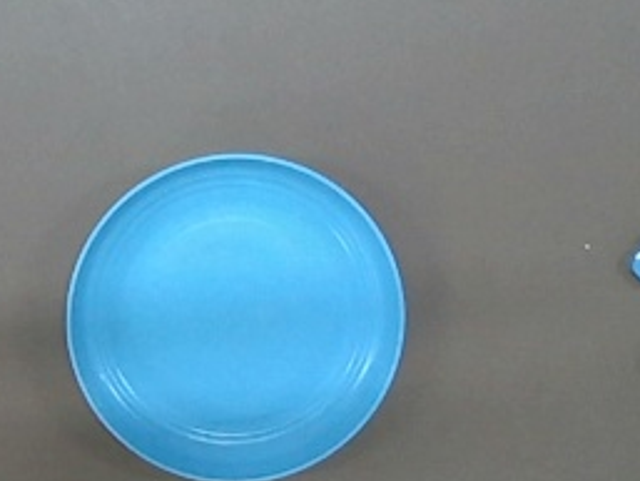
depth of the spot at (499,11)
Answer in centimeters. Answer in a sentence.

The spot at (499,11) lies at roughly 58.4 cm from the camera.

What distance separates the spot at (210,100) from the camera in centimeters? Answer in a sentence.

From the lens, the spot at (210,100) is about 56.6 cm away.

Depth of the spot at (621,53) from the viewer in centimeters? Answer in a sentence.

The depth of the spot at (621,53) is 59.9 cm.

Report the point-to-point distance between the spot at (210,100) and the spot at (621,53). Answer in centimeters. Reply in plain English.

Straight-line distance, the spot at (210,100) to the spot at (621,53): 24.4 cm.

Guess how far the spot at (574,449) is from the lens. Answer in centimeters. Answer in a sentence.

In camera coordinates, the spot at (574,449) has a depth of 63.3 cm.

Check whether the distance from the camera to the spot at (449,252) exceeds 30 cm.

yes

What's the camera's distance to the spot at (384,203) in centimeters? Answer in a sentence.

Seen from the camera, the spot at (384,203) lies at a depth of 59.1 cm.

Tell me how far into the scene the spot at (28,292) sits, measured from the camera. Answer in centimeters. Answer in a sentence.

The camera sees the spot at (28,292) at a depth of 56.5 cm.

